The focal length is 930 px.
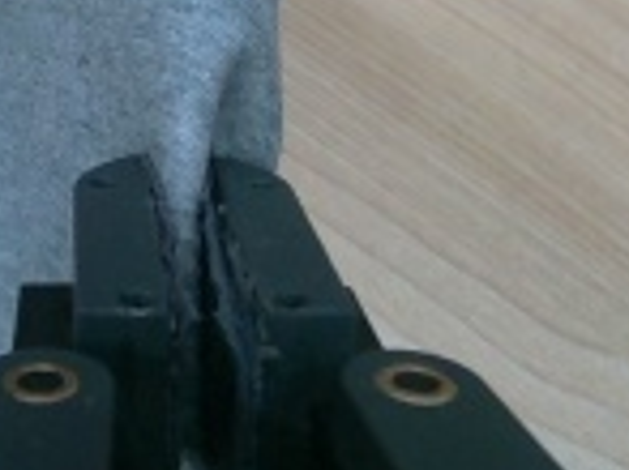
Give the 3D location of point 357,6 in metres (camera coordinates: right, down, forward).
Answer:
(0.009, -0.052, 0.216)

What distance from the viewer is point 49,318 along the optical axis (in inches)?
3.33

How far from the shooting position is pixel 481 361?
19.0 cm

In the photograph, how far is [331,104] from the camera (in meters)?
0.205

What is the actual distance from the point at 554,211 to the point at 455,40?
1.72 inches

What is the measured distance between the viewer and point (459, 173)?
20.4 centimetres

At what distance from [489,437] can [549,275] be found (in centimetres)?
13.5

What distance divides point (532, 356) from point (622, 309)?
21 mm

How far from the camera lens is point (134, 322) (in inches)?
2.94

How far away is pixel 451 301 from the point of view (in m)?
0.193

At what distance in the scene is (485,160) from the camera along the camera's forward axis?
206 mm

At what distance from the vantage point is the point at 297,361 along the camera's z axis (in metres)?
0.077

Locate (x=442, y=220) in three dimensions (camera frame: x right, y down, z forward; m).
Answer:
(0.025, -0.003, 0.199)

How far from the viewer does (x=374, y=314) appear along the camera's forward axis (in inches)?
7.43

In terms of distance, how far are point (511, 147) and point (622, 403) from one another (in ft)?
0.179

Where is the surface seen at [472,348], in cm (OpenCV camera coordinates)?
(2.9, 2.1, 19.0)
